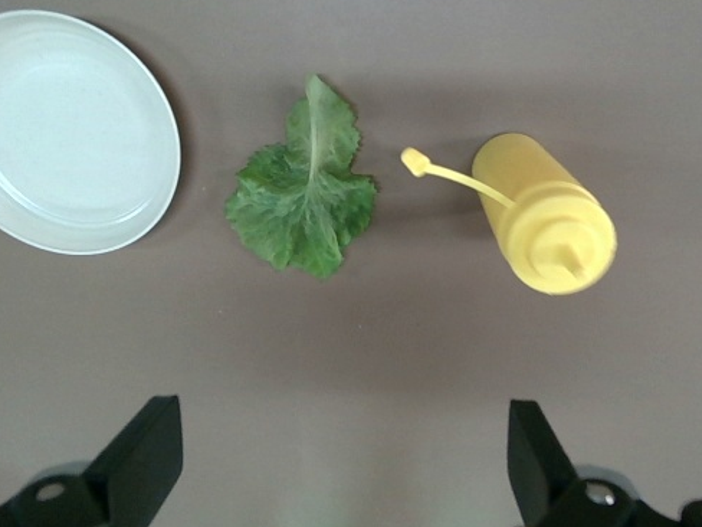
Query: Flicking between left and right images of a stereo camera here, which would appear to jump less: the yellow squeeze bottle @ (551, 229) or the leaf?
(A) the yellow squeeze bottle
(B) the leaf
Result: B
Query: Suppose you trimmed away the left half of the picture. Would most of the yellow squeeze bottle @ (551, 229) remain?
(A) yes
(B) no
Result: A
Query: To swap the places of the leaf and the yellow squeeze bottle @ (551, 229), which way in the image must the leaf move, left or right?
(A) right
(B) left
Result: A
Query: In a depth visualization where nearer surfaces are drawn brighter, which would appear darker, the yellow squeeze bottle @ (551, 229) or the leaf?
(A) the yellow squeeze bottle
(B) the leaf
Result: B
